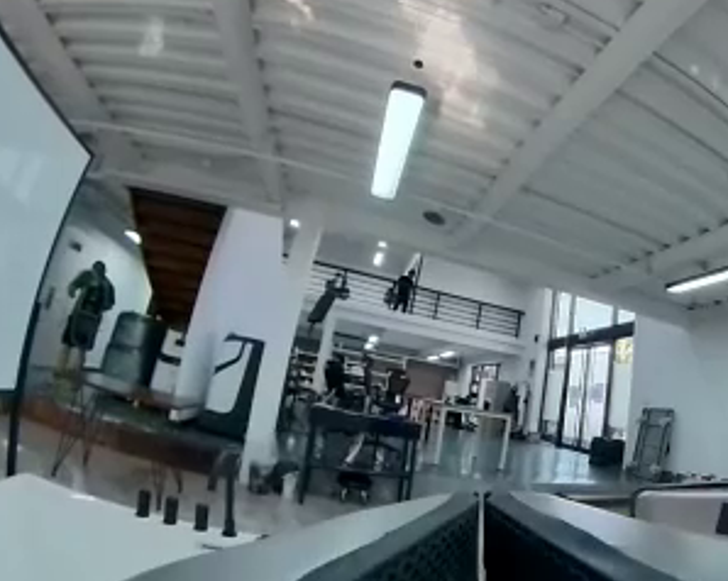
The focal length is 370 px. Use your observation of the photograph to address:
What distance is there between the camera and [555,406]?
468.6cm

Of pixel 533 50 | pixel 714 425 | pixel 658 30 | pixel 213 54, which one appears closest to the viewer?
pixel 658 30

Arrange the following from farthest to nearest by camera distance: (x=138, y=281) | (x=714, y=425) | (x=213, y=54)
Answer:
(x=138, y=281), (x=714, y=425), (x=213, y=54)

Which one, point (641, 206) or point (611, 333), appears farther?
point (611, 333)

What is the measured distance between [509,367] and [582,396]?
1.19 meters

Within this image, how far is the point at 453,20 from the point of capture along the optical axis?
5.363ft

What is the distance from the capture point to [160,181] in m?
3.94

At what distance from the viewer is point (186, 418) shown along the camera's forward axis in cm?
383.2

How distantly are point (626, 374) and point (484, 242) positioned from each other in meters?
2.80

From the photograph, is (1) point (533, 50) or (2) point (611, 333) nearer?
(1) point (533, 50)

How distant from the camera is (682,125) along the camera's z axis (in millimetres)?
1562

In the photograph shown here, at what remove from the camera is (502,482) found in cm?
355.1

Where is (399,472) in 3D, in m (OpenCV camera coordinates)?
(0.265, 1.709, 3.260)

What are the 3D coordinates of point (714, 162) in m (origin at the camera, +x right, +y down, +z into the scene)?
(2.239, -0.936, 1.665)

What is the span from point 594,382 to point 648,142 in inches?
148.89

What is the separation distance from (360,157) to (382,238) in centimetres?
106.1

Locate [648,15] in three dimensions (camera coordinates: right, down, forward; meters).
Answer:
(1.120, -1.255, 1.079)

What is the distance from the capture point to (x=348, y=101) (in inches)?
97.80

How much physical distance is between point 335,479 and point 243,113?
3212mm

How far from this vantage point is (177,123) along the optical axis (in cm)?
325.0

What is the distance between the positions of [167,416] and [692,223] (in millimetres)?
5434

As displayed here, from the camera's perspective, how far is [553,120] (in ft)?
6.33

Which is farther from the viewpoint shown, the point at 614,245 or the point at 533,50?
the point at 614,245
